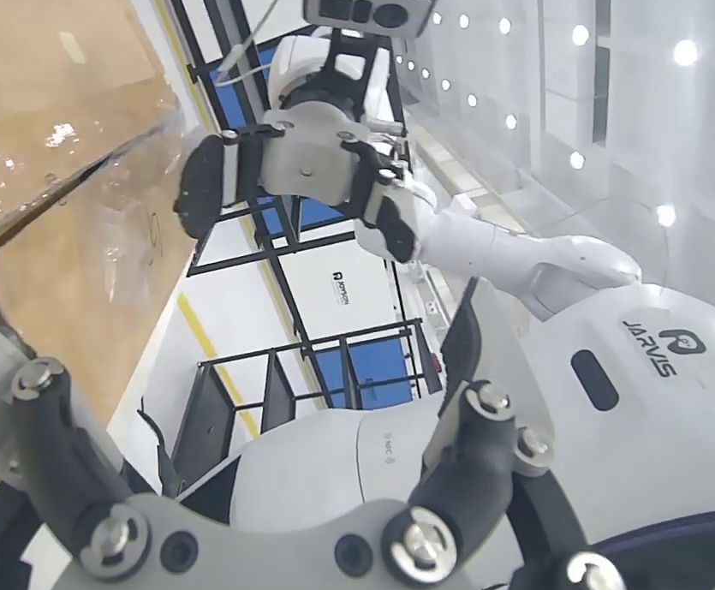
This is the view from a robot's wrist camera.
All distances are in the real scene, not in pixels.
[request] how far is it the spot at pixel (x=221, y=348) to the spot at pixel (x=336, y=430)
[reply] Just about 1.87 metres.
[request] What's the camera depth reading for the spot at pixel (x=526, y=15)?
[reply] I'd estimate 4.66 metres.
[request] Depth reading at the spot at pixel (x=221, y=348)?
[reply] Maybe 2.28 metres.
[request] How far is the spot at pixel (x=258, y=95) from where the picture was taken?
[reply] About 1.06 metres from the camera.
[request] Can you tell how far the spot at pixel (x=672, y=21) is from the camera?
[reply] Roughly 3.68 metres from the viewpoint.
[request] Which has the lower depth value, the spot at pixel (x=241, y=225) or the spot at pixel (x=336, y=430)?
[reply] Going with the spot at pixel (x=336, y=430).
[request] Report the depth value at the spot at pixel (x=137, y=359).
[reply] Approximately 0.24 metres.
